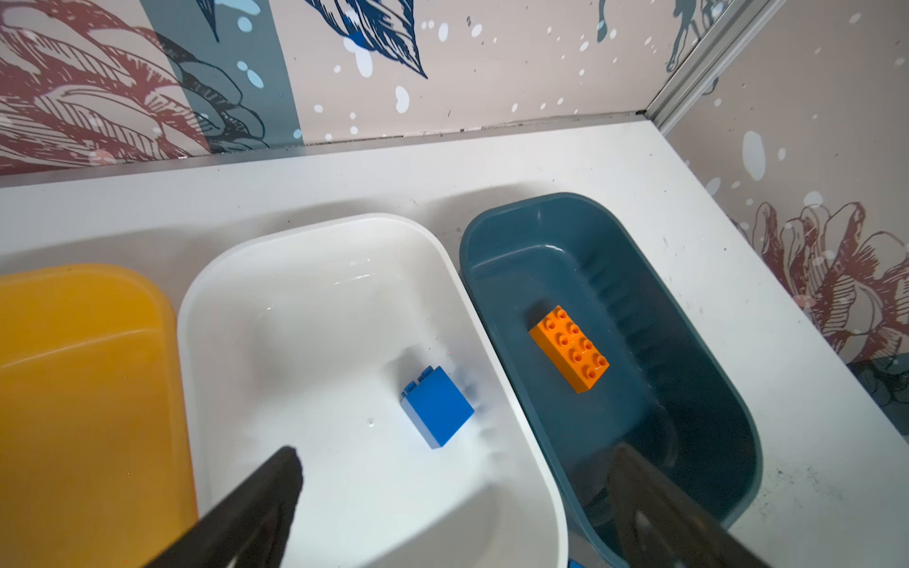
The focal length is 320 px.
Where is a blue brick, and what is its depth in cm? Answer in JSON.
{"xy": [438, 406], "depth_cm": 21.5}
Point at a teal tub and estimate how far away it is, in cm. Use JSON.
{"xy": [689, 393], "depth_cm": 26.3}
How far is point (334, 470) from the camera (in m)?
0.212
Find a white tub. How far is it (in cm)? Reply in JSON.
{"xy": [314, 275], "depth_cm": 24.6}
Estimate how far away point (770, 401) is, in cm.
32.3
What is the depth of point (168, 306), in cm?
17.5
